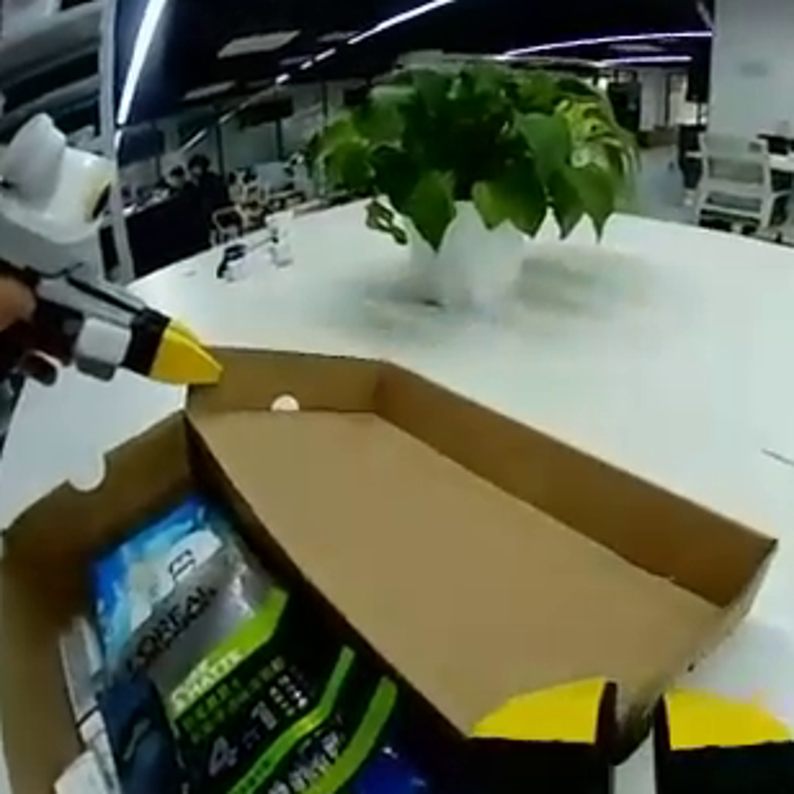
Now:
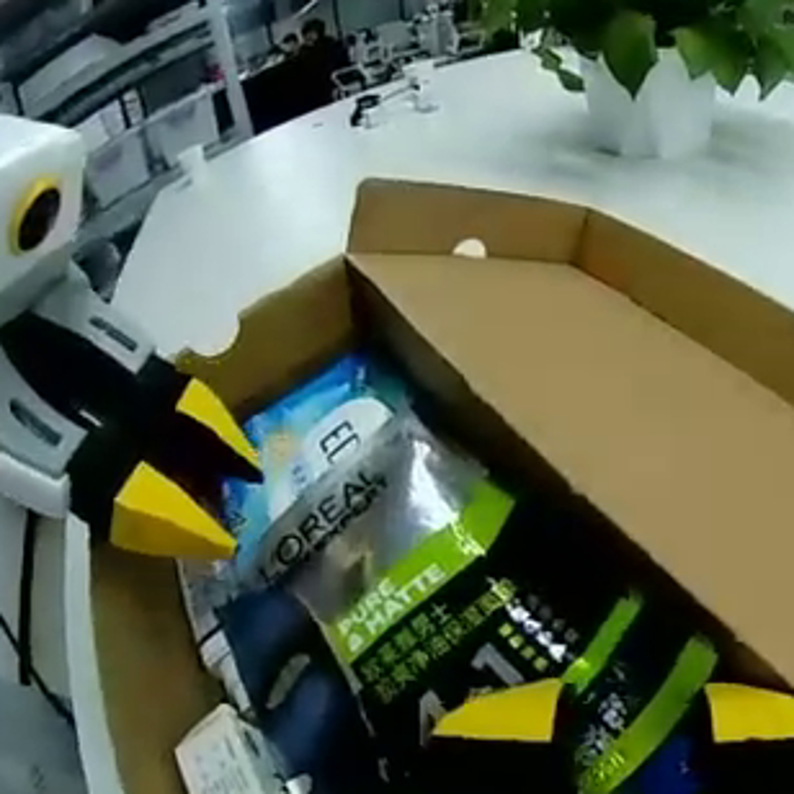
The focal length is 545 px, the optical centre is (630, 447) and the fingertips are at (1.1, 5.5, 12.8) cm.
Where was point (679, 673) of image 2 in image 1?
[371, 714]
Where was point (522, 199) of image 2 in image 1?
[327, 359]
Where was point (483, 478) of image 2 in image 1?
[273, 585]
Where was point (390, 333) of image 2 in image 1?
[217, 480]
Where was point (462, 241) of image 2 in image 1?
[278, 397]
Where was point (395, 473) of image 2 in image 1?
[222, 586]
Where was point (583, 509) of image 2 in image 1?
[332, 612]
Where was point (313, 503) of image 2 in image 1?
[164, 613]
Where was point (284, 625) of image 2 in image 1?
[139, 700]
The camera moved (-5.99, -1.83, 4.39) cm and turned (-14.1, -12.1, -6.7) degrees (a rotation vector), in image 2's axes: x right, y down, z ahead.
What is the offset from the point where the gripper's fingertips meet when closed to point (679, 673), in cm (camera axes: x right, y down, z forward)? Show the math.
Match in image 1: (371, 714)
Lens distortion: too large to triangulate
Estimated depth ≈ 11.4 cm
Right of the camera ≈ 1.1 cm
Down from the camera ≈ 5.0 cm
From the fingertips = (right, down, depth) − fingertips = (1.1, 5.0, 11.4) − (1.1, 5.5, 12.8) = (0.0, -0.5, -1.4) cm
Between the fingers? yes
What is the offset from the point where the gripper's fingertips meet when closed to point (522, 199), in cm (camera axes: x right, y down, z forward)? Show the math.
Match in image 1: (327, 359)
Lens distortion: too large to triangulate
Estimated depth ≈ 28.5 cm
Right of the camera ≈ -6.2 cm
Down from the camera ≈ -14.2 cm
From the fingertips = (right, down, depth) − fingertips = (-6.2, -14.2, 28.5) − (1.1, 5.5, 12.8) = (-7.3, -19.7, 15.7) cm
Between the fingers? no
